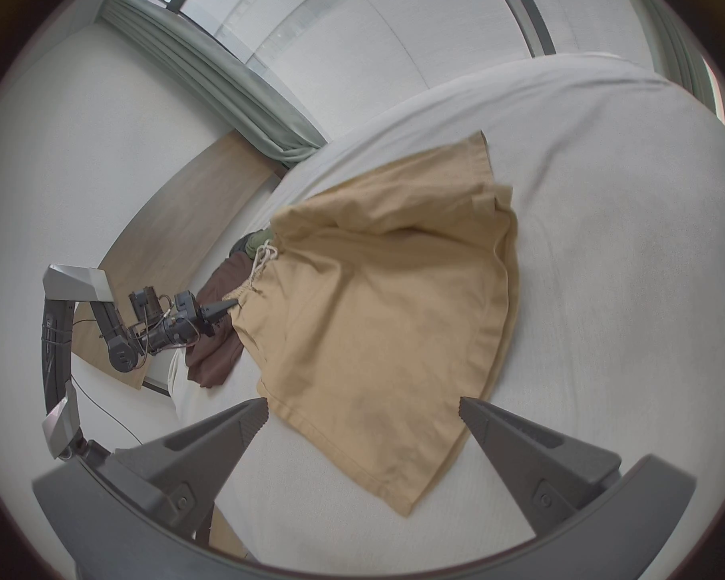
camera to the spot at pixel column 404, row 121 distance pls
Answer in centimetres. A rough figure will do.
About 49 cm.

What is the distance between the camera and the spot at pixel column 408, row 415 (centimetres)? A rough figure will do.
13 cm, roughly.

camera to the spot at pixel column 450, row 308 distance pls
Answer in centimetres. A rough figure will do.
The spot at pixel column 450, row 308 sits about 15 cm away.

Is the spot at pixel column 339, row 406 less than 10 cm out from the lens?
no

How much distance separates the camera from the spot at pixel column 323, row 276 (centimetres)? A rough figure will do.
Close to 26 cm.

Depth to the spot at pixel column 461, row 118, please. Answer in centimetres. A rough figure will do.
It's roughly 32 cm from the lens.

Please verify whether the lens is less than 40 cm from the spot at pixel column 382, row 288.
yes

